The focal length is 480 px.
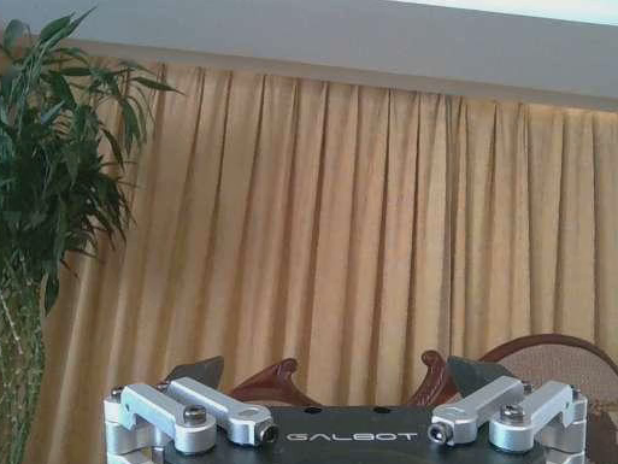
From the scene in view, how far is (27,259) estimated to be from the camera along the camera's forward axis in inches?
65.51

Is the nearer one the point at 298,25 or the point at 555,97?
the point at 298,25

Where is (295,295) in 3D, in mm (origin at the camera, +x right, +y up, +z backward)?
(-66, -319, -2362)

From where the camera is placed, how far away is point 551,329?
2383 millimetres

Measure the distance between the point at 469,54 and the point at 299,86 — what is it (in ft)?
2.936

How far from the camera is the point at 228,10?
6.513 feet

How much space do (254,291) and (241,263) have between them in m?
0.157

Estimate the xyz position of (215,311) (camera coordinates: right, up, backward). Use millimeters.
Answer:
(-465, -394, -2336)

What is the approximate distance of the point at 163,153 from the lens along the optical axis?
248.0 centimetres

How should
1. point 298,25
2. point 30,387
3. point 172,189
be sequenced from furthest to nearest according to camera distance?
point 172,189
point 298,25
point 30,387

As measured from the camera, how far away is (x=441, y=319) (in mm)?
2336

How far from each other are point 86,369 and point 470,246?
200.8cm

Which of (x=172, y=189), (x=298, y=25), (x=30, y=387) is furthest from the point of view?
(x=172, y=189)

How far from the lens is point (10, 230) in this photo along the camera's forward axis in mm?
1629

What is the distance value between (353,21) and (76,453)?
2284 millimetres

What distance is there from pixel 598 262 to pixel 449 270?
82.2 centimetres

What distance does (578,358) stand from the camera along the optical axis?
5.947 feet

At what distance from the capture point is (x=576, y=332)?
7.841 feet

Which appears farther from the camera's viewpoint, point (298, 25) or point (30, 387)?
point (298, 25)

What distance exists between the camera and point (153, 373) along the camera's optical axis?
7.462 feet

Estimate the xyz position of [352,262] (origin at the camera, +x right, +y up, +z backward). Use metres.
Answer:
(0.220, -0.154, -2.414)

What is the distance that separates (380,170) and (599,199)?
3.999 ft

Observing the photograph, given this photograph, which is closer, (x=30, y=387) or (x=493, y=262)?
(x=30, y=387)
